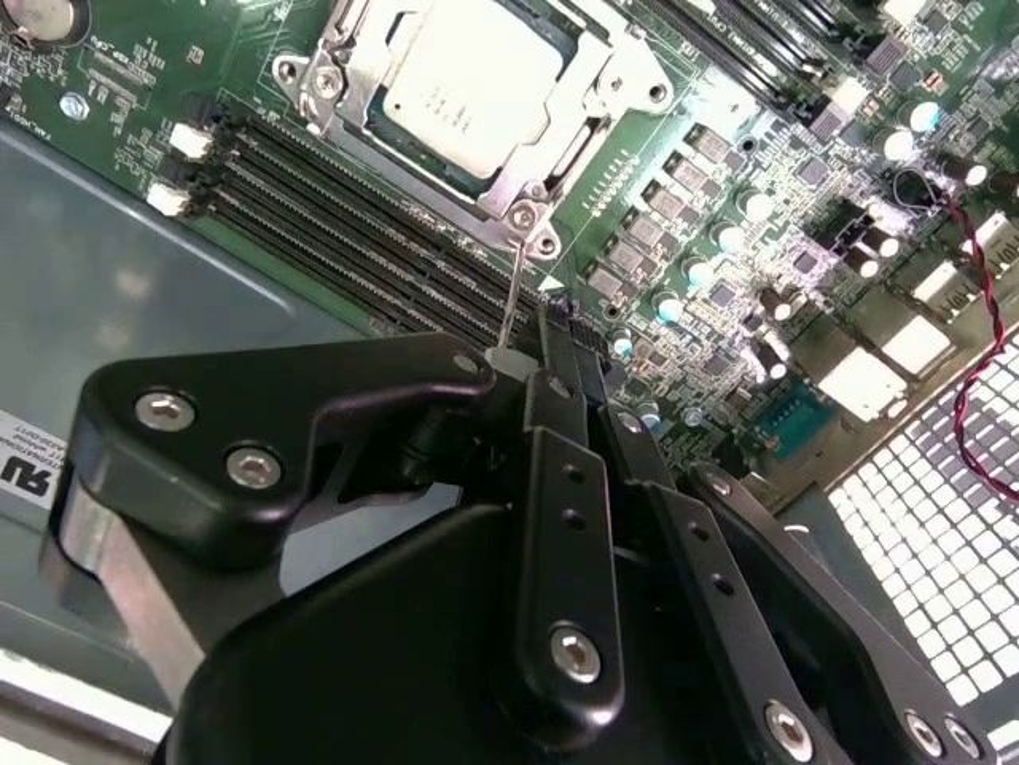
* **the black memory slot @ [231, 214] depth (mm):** 204
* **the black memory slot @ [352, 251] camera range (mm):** 209
